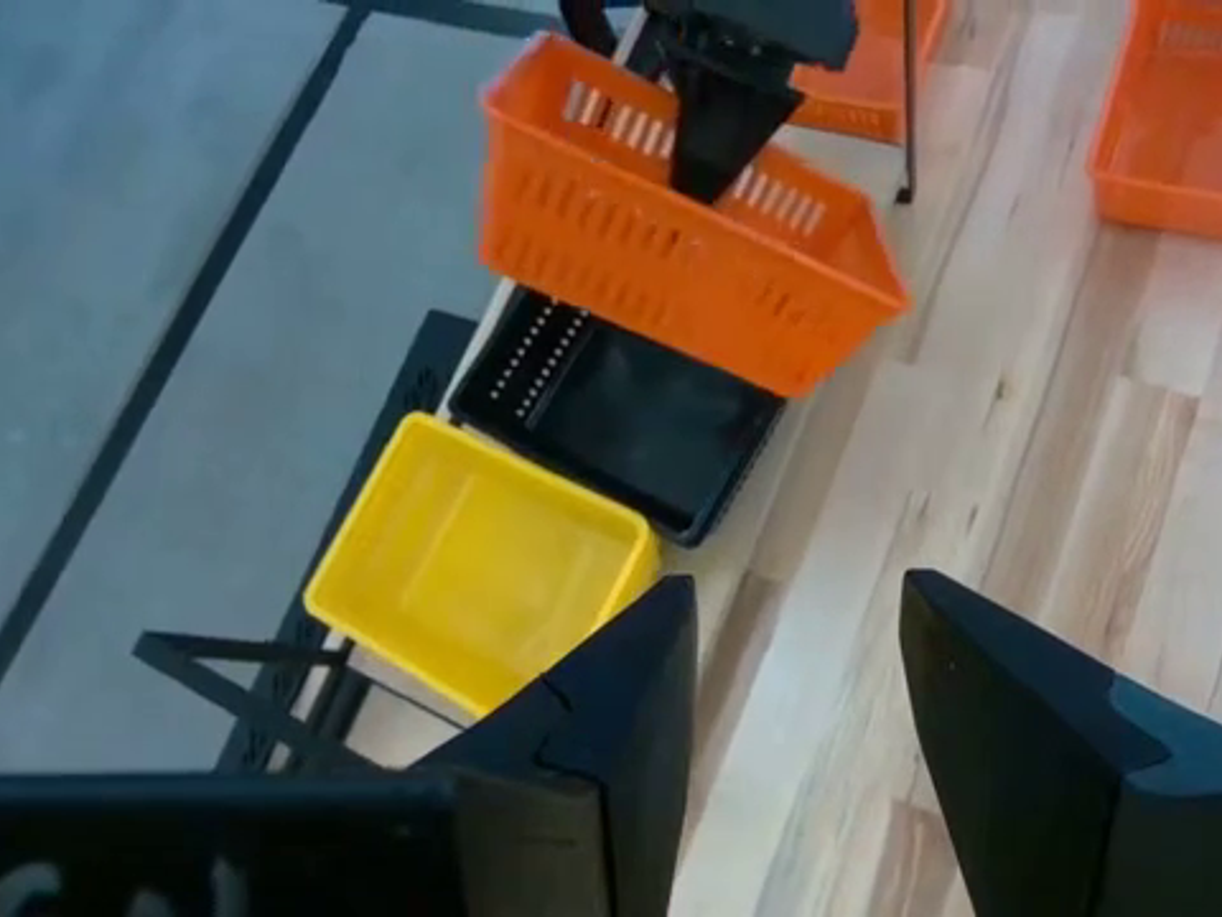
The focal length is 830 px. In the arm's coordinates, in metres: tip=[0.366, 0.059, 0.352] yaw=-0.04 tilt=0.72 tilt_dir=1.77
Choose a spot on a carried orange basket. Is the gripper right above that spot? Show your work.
Carried orange basket: at (691, 217)
Spot straight below the gripper: (884, 727)
Offset right in the picture ≈ -0.041 m
Offset up in the picture ≈ 0.143 m
Picture right, in the arm's axes = (cos(yaw), sin(yaw)) = (cos(-0.04), sin(-0.04)) = (0.999, -0.040)
Picture up, in the arm's axes = (-sin(yaw), cos(yaw)) = (0.040, 0.999)
Move = offset right × picture right + offset up × picture up = -0.041 × (0.999, -0.040) + 0.143 × (0.040, 0.999) = (-0.035, 0.144) m
New position = tip + move = (0.366, 0.059) + (-0.035, 0.144) = (0.331, 0.203) m
Length of the move = √((-0.035)² + 0.144²) = 0.148 m
Lined up (within 0.02 m)? 0.148 ≥ 0.02, so no
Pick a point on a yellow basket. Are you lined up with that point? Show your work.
Yellow basket: at (482, 566)
Spot straight below the gripper: (884, 727)
Offset right in the picture ≈ -0.210 m
Offset up in the picture ≈ 0.086 m
Picture right, in the arm's axes = (cos(yaw), sin(yaw)) = (cos(-0.04), sin(-0.04)) = (0.999, -0.040)
Picture up, in the arm's axes = (-sin(yaw), cos(yaw)) = (0.040, 0.999)
Move = offset right × picture right + offset up × picture up = -0.210 × (0.999, -0.040) + 0.086 × (0.040, 0.999) = (-0.206, 0.094) m
New position = tip + move = (0.366, 0.059) + (-0.206, 0.094) = (0.160, 0.153) m
Length of the move = √((-0.206)² + 0.094²) = 0.226 m
Lined up (within 0.02 m)? 0.226 ≥ 0.02, so no
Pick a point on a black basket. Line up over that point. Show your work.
Black basket: at (625, 419)
Spot straight below the gripper: (884, 727)
Offset right in the picture ≈ -0.137 m
Offset up in the picture ≈ 0.175 m
Picture right, in the arm's axes = (cos(yaw), sin(yaw)) = (cos(-0.04), sin(-0.04)) = (0.999, -0.040)
Picture up, in the arm's axes = (-sin(yaw), cos(yaw)) = (0.040, 0.999)
Move = offset right × picture right + offset up × picture up = -0.137 × (0.999, -0.040) + 0.175 × (0.040, 0.999) = (-0.130, 0.180) m
New position = tip + move = (0.366, 0.059) + (-0.130, 0.180) = (0.236, 0.239) m
Length of the move = √((-0.130)² + 0.180²) = 0.222 m
Lined up already (within 0.02 m)? 0.222 ≥ 0.02, so no
